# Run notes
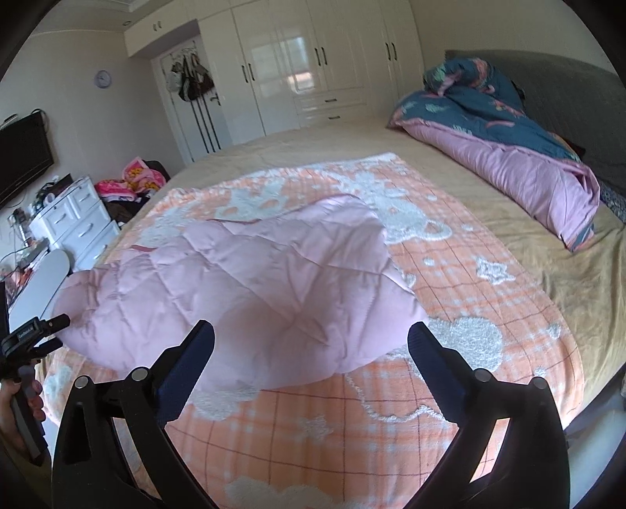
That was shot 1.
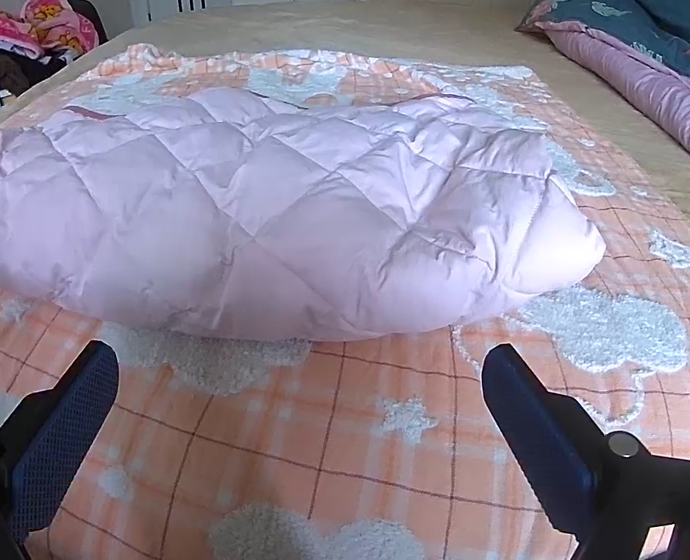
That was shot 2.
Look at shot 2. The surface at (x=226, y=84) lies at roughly twenty-eight inches from the camera.
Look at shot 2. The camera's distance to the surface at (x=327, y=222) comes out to ten inches.
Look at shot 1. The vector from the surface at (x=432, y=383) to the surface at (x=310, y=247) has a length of nine inches.
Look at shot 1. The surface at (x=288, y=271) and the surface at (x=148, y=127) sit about one hundred twenty-five inches from each other.
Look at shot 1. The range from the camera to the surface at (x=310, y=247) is eleven inches.
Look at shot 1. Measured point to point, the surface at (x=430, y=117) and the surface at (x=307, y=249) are thirty-four inches apart.
